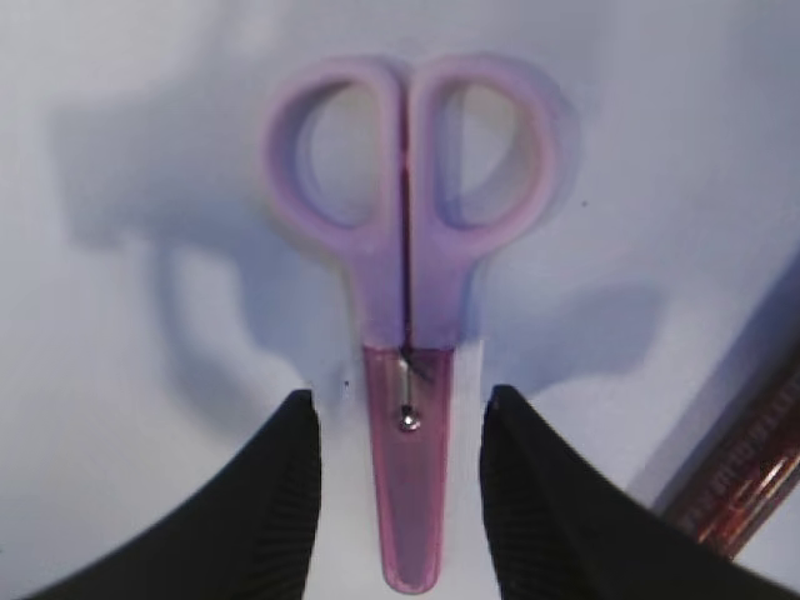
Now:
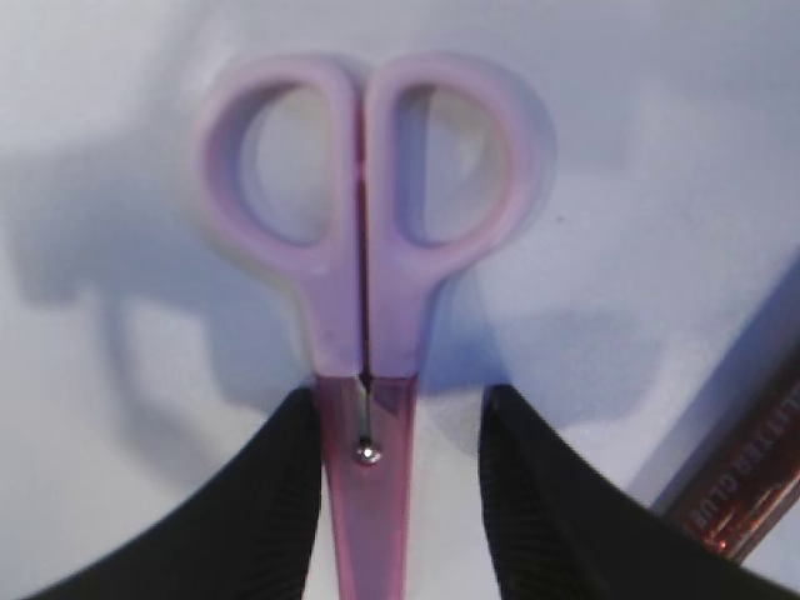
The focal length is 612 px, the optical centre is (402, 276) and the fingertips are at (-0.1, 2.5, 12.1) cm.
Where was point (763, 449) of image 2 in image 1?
[769, 430]
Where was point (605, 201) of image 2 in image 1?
[625, 187]
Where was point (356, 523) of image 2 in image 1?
[396, 487]
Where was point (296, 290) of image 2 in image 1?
[345, 268]
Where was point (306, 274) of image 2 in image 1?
[354, 253]
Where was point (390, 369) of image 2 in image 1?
[430, 341]
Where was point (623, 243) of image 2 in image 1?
[641, 226]
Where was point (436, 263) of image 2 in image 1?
[472, 244]
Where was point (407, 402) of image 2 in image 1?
[445, 373]
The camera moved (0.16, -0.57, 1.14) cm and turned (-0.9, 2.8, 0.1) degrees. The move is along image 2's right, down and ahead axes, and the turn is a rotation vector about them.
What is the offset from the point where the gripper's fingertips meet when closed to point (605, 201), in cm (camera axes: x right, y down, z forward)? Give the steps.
In image 1: (625, 187)
Lens distortion: small
With the camera's turn undone = (625, 187) rotated by (0.9, -2.8, -0.1) degrees = (592, 178)
Parallax in y = 178 - 201 = -23 px
Pixels from centre = 178 - 276 = -98 px
Depth = (focal length · move down - pixels from centre · move ahead) / parallax = (612 · (-0.57) - (-98) · 1.14) / (-23) = (-348.84 - (-111.72)) / (-23) = -237.12 / (-23) = 10.3 cm
Right of the camera = (x - centre x) · depth / focal length = (605 - 402) · 10.3 / 612 = 3.4 cm
Down from the camera = (y - centre y) · depth / focal length = (201 - 276) · 10.3 / 612 = -1.3 cm
From the fingertips = (right, down, depth) - fingertips = (3.4, -1.3, 10.3) - (-0.1, 2.5, 12.1) = (3.5, -3.8, -1.8) cm
Between the fingers? no
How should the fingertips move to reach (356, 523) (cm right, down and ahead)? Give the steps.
In image 1: (396, 487)
Lens distortion: small
With the camera's turn undone = (396, 487) rotated by (0.9, -2.8, -0.1) degrees = (367, 477)
Parallax in y = 477 - 523 = -46 px
Pixels from centre = 477 - 276 = 201 px
Depth = (focal length · move down - pixels from centre · move ahead) / parallax = (612 · (-0.57) - 201 · 1.14) / (-46) = (-348.84 - 229.14) / (-46) = -577.98 / (-46) = 12.6 cm
Right of the camera = (x - centre x) · depth / focal length = (356 - 402) · 12.6 / 612 = -0.9 cm
Down from the camera = (y - centre y) · depth / focal length = (523 - 276) · 12.6 / 612 = 5.1 cm
From the fingertips = (right, down, depth) - fingertips = (-0.9, 5.1, 12.6) - (-0.1, 2.5, 12.1) = (-0.8, 2.6, 0.5) cm
Between the fingers? no
